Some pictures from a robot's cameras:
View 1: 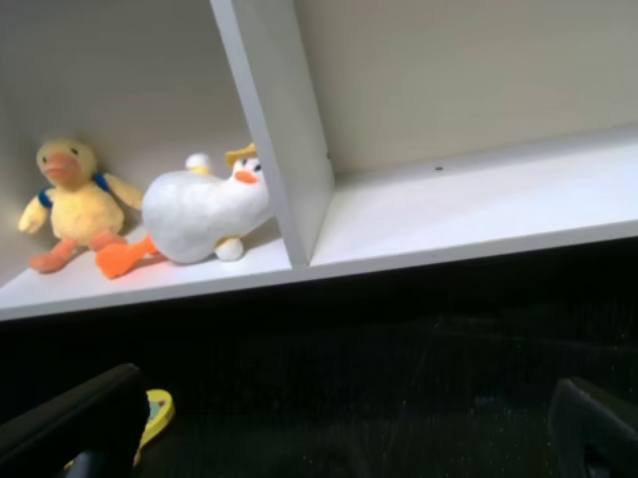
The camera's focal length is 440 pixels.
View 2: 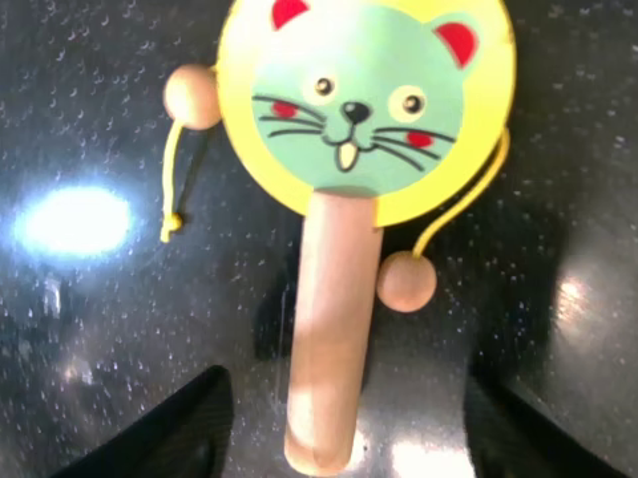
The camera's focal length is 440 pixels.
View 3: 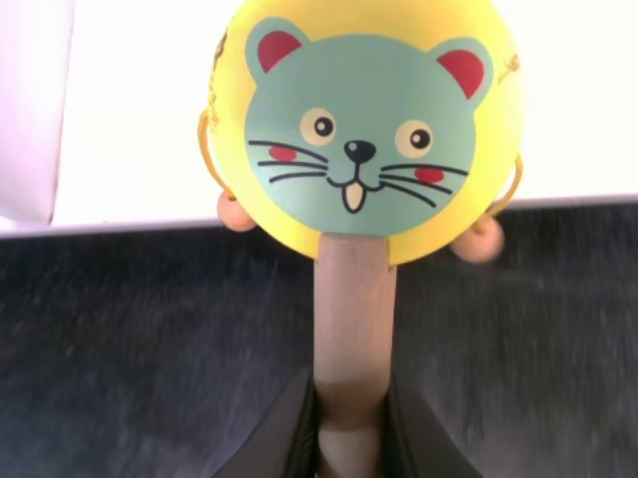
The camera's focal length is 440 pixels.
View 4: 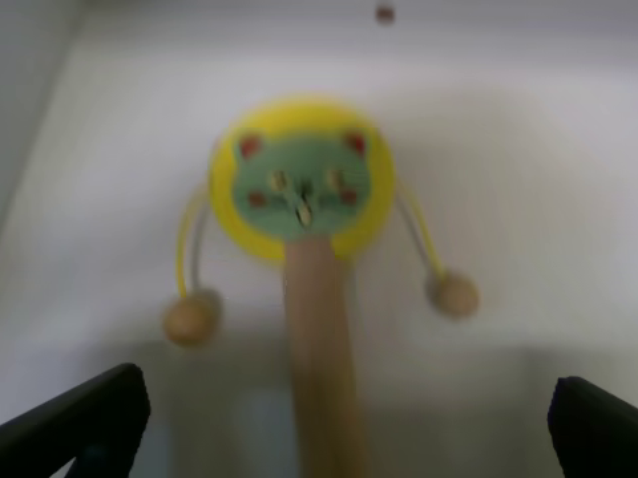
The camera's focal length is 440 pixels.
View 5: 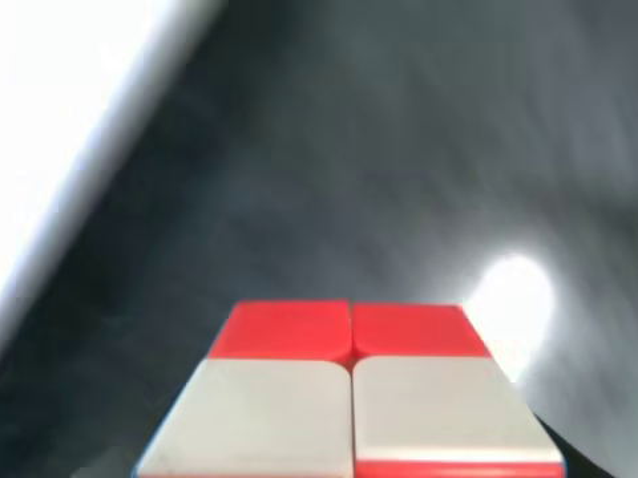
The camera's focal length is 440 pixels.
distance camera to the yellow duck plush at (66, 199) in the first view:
18 inches
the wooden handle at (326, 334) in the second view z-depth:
3 inches
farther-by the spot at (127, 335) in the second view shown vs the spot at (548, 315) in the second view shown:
1 inch
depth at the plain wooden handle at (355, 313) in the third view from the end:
3 inches
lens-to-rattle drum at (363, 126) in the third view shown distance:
3 inches
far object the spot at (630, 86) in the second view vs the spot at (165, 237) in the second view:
the spot at (165, 237) in the second view
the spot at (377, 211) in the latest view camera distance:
10 inches
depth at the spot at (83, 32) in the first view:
17 inches
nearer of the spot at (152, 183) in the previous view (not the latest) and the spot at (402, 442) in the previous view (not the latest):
the spot at (402, 442) in the previous view (not the latest)
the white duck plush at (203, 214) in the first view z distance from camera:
14 inches
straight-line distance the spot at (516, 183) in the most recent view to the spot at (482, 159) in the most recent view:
1 inch
